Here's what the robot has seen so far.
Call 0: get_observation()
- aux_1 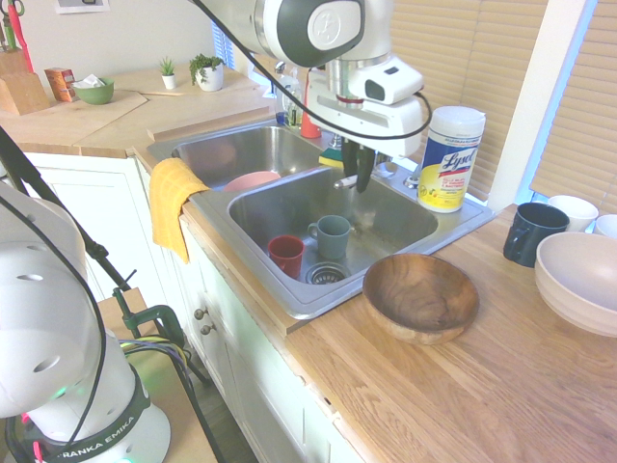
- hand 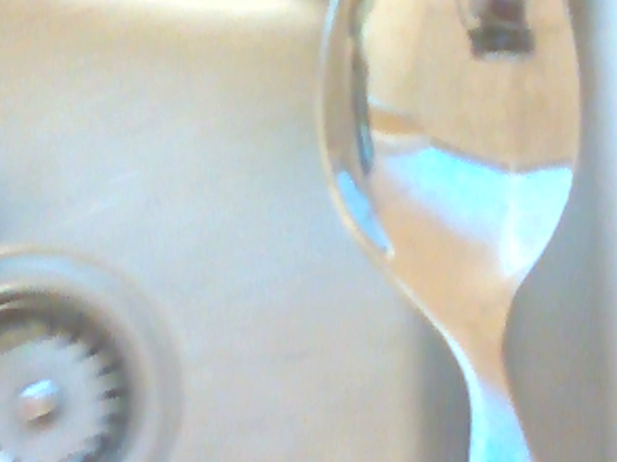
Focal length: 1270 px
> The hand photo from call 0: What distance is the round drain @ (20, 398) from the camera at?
0.481m
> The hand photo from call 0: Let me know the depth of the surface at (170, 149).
0.494m
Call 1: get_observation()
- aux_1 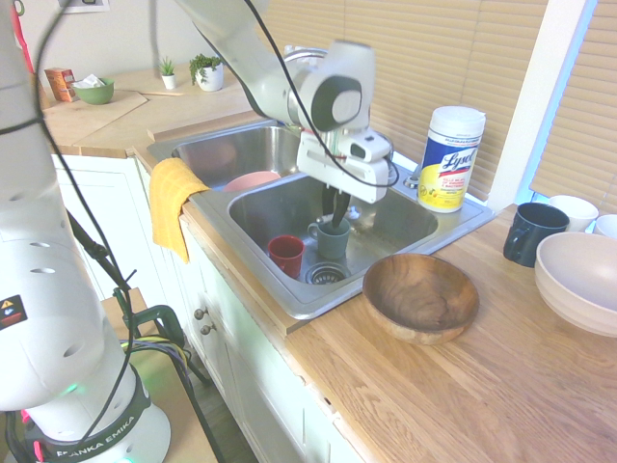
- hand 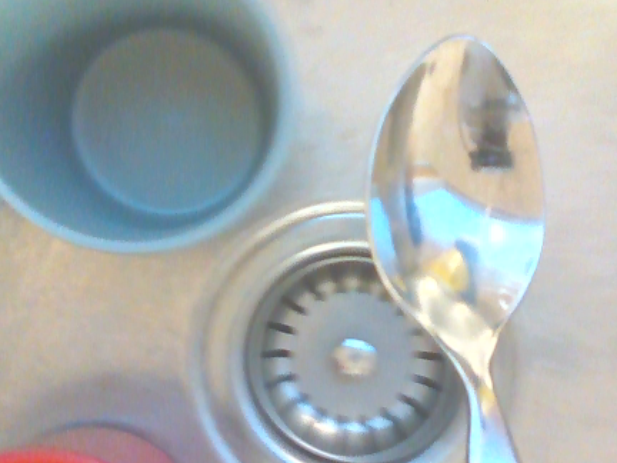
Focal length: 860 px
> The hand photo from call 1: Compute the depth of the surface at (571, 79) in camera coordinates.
0.318m
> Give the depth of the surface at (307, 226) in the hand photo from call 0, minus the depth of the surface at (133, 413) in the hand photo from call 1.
0.170m
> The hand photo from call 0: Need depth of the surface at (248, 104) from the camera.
0.497m
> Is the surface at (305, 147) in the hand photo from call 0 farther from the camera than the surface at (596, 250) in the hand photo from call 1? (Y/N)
Y
